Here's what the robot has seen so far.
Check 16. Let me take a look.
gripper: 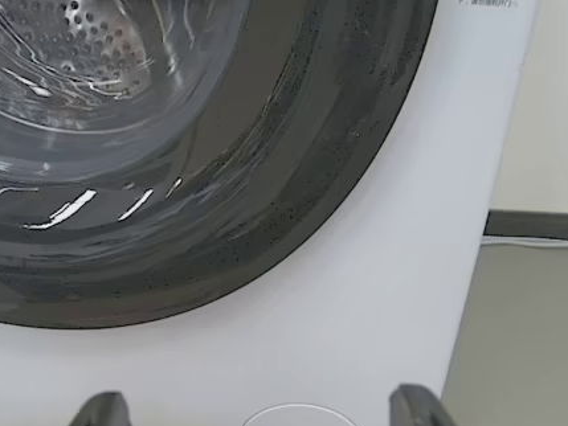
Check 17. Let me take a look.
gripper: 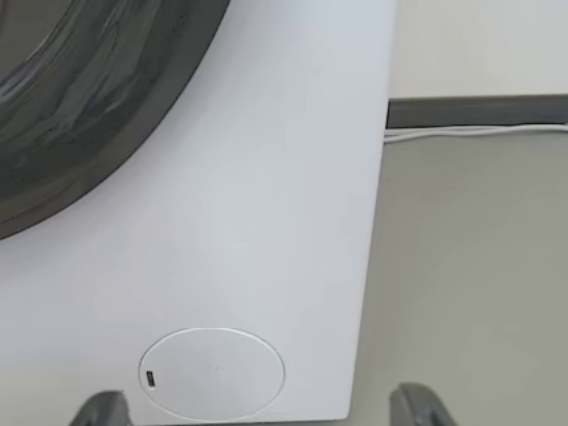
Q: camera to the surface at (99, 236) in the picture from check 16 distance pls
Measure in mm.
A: 459mm
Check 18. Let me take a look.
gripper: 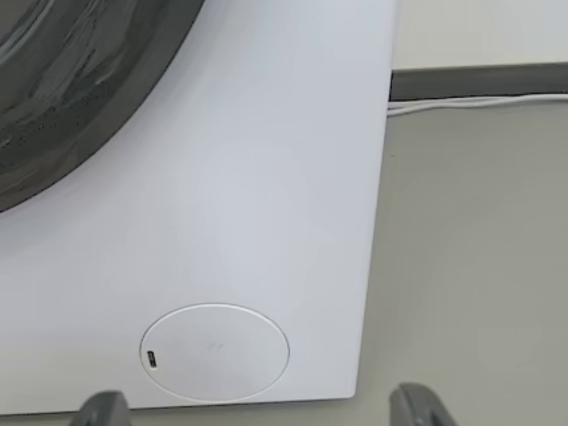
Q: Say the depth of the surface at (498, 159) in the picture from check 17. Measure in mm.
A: 964mm
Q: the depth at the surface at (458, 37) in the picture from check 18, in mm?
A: 997mm
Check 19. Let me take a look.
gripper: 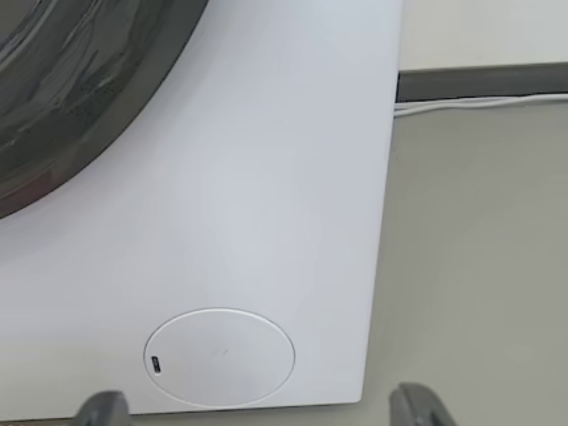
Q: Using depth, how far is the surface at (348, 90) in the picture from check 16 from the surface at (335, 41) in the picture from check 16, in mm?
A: 29mm
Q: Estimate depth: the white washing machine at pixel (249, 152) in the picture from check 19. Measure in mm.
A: 395mm
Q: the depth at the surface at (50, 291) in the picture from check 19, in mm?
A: 441mm
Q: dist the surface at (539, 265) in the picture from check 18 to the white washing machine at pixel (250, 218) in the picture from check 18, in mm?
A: 413mm
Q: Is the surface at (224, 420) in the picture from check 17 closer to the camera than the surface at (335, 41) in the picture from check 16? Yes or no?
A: no
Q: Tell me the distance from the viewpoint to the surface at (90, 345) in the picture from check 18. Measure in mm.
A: 481mm
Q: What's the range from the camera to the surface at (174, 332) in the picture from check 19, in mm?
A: 470mm
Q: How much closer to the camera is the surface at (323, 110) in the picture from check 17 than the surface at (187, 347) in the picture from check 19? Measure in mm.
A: 89mm
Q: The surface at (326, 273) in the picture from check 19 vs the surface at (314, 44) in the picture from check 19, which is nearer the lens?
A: the surface at (314, 44) in the picture from check 19
